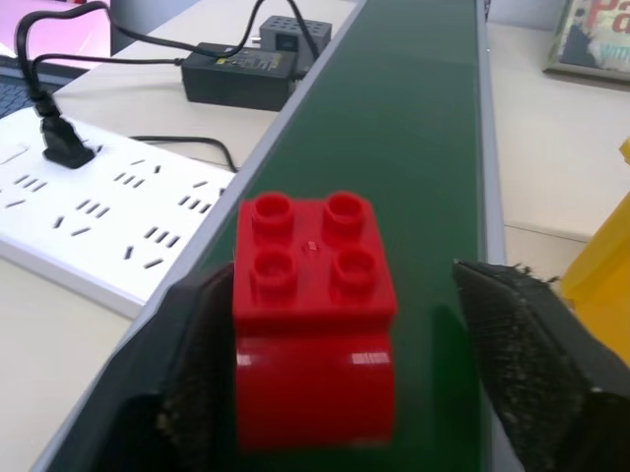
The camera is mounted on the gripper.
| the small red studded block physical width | 1.2 inches |
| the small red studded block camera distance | 3.0 inches |
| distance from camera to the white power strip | 7.3 inches |
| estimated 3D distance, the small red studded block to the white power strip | 6.1 inches |
